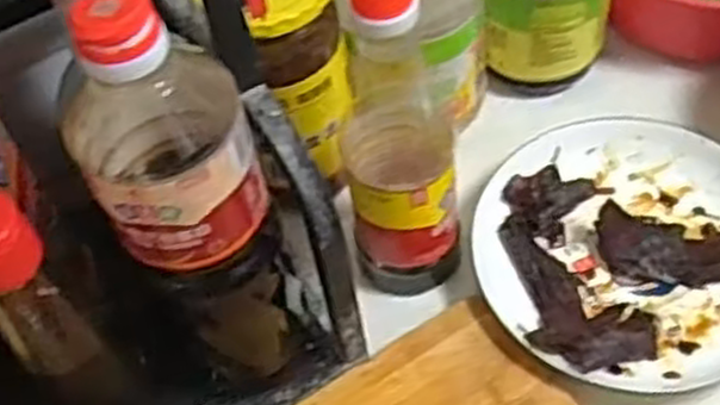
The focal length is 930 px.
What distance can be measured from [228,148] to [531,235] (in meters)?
0.277

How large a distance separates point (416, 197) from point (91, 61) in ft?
0.722

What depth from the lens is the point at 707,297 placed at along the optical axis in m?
0.580

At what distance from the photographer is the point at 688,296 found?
0.584 metres

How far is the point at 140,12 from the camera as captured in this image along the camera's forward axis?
35.9cm

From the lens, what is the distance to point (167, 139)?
0.409m

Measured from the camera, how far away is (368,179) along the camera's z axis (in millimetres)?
535

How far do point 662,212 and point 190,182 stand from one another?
35.4cm

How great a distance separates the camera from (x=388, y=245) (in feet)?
1.923

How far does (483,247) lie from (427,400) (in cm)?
11.2

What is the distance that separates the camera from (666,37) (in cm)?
68.2

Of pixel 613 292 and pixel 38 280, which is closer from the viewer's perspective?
pixel 38 280

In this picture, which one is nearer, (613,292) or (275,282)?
(275,282)

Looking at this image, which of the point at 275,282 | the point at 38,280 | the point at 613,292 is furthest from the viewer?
the point at 613,292

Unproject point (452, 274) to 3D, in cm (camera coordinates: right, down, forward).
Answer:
(6.2, 4.8, 61.5)

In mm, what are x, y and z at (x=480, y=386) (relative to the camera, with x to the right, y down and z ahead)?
(72, 110, 551)

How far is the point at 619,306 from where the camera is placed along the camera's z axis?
22.86 inches

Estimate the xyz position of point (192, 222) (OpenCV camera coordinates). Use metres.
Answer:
(-0.073, 0.009, 0.411)

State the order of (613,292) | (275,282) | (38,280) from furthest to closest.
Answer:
1. (613,292)
2. (275,282)
3. (38,280)

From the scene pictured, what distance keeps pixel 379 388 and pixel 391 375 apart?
0.011 meters

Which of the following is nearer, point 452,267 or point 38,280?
point 38,280

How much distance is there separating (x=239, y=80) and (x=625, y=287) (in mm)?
296

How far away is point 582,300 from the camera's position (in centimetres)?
58.7
